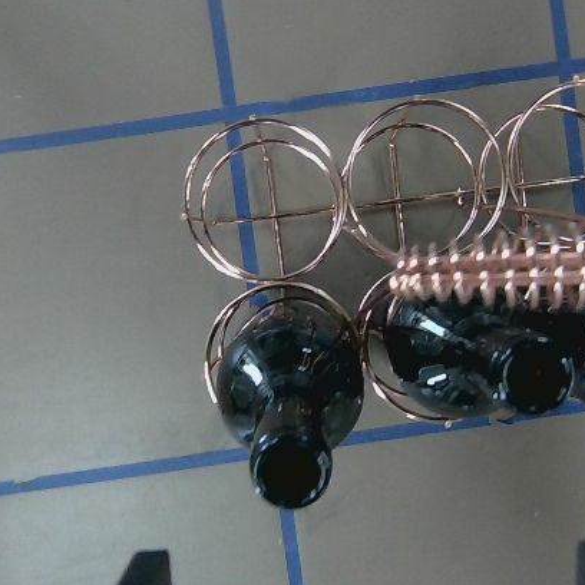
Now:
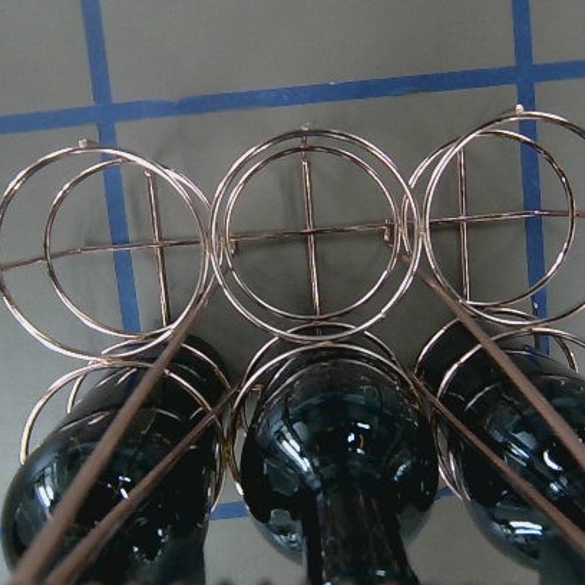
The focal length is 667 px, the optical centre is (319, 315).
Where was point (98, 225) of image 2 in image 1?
[225, 204]
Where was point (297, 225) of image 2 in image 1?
[387, 197]
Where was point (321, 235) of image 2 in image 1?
[407, 204]
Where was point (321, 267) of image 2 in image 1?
[408, 230]
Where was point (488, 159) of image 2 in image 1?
[539, 137]
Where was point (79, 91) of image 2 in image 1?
[210, 96]
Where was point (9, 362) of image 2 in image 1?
[153, 319]
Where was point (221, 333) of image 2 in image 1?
[327, 288]
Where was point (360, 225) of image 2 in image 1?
[438, 194]
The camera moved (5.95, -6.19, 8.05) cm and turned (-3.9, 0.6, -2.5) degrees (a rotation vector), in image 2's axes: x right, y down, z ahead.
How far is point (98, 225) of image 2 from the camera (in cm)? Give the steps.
Same point in image 1: (225, 204)
Lens distortion: small
Corrected for the turn = (225, 204) rotated by (3.9, -0.6, 2.5) degrees = (223, 152)
Shift in x = 223 - 98 = 125 px
Pixels from centre = 223 - 319 = -96 px
Depth = (focal length * move right - pixels from centre * move ahead) / shift = (667 * 5.95 - (-96) * 8.05) / 125 = (3968.65 - (-772.8)) / 125 = 4741.45 / 125 = 37.9 cm
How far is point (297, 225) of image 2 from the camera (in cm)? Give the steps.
Same point in image 1: (387, 197)
Lens distortion: small
Corrected for the turn = (387, 197) rotated by (3.9, -0.6, 2.5) degrees = (387, 153)
Shift in x = 387 - 297 = 90 px
Pixels from centre = 387 - 319 = 68 px
Depth = (focal length * move right - pixels from centre * move ahead) / shift = (667 * 5.95 - 68 * 8.05) / 90 = (3968.65 - 547.4) / 90 = 3421.25 / 90 = 38.0 cm
